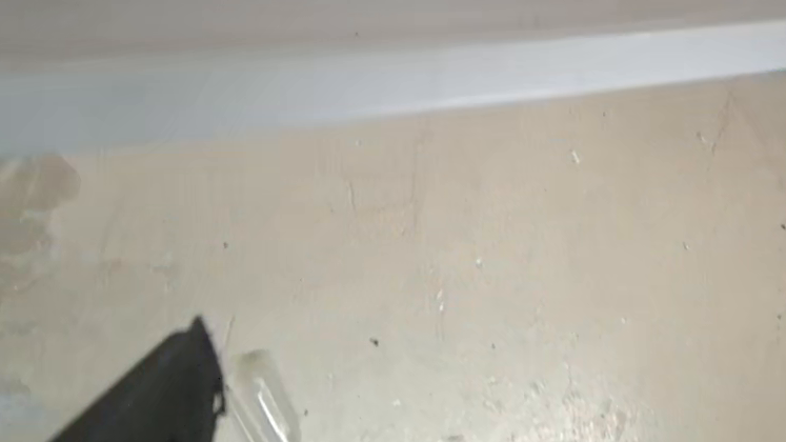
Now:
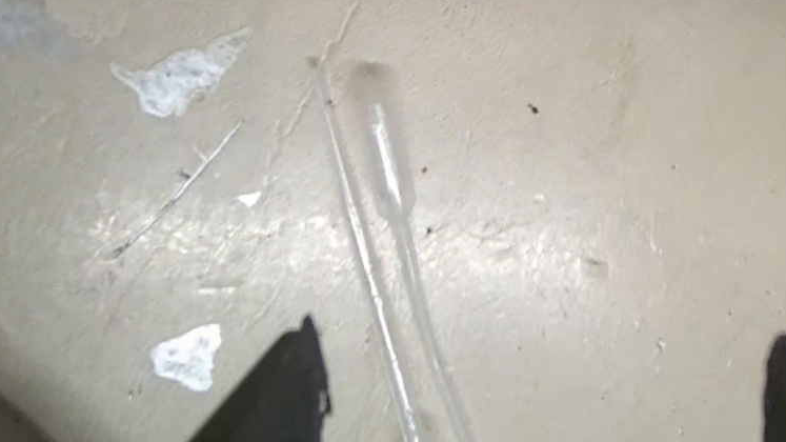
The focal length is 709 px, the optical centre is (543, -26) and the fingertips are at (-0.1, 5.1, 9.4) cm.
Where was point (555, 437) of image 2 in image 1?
out of view
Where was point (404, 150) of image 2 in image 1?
[287, 403]
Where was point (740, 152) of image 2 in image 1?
[542, 317]
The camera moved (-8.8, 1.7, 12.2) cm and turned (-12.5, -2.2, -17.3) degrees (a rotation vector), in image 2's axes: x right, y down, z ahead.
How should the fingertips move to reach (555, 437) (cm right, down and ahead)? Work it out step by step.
In image 1: out of view, so can't triangulate
Depth ~ 23.1 cm
Right of the camera ~ 0.4 cm
Down from the camera ~ 14.2 cm
Offset = (right, down, depth) - fingertips = (0.4, 14.2, 23.1) - (-0.1, 5.1, 9.4) = (0.5, 9.1, 13.7) cm
Between the fingers? no
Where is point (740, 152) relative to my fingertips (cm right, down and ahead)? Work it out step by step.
In image 1: (542, 317)
Lens distortion: small
With the camera's turn undone = (542, 317) rotated by (12.5, 2.2, 17.3) degrees = (496, 133)
Disparity in x = 496 - 740 = -244 px
Pixels from centre = 496 - 543 = -47 px
Depth = (focal length * move right - pixels from centre * move ahead) / disparity = (709 * (-8.8) - (-47) * 12.2) / (-244) = (-6239.2 - (-573.4)) / (-244) = -5665.8 / (-244) = 23.2 cm
Right of the camera ~ 6.5 cm
Down from the camera ~ 5.5 cm
Offset = (right, down, depth) - fingertips = (6.5, 5.5, 23.2) - (-0.1, 5.1, 9.4) = (6.6, 0.4, 13.8) cm
Between the fingers? no
